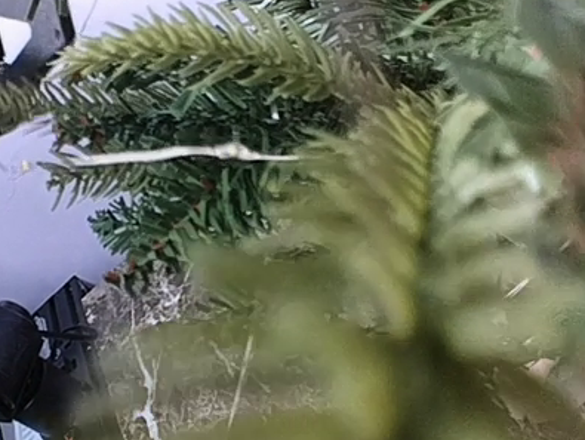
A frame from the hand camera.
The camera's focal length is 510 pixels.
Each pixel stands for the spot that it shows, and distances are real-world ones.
spatial distance pixel (30, 399) to pixel (58, 310): 214 mm
distance between pixel (107, 285) and pixel (57, 224): 100 mm
measured depth of pixel (48, 262): 570 mm
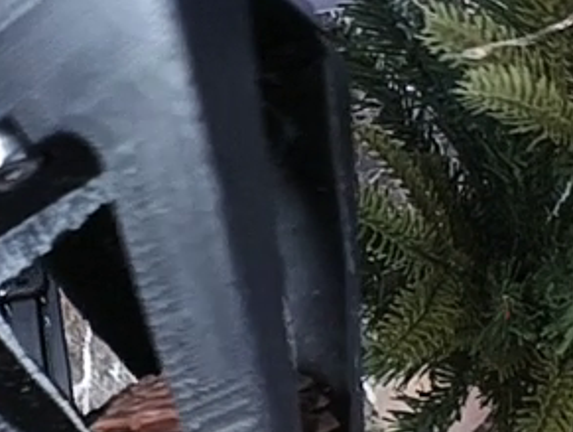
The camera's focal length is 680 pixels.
spatial distance pixel (379, 196) to pixel (128, 125): 198 mm
distance between pixel (34, 383) and pixel (276, 312): 32 mm
measured depth of pixel (562, 365): 205 mm
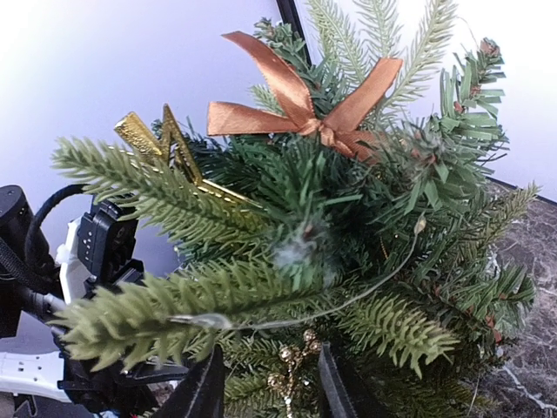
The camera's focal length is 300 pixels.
spatial distance pixel (215, 363) to pixel (65, 107): 487 mm
distance between pixel (251, 396) and pixel (190, 91): 537 mm
measured depth of pixel (106, 64): 407 mm
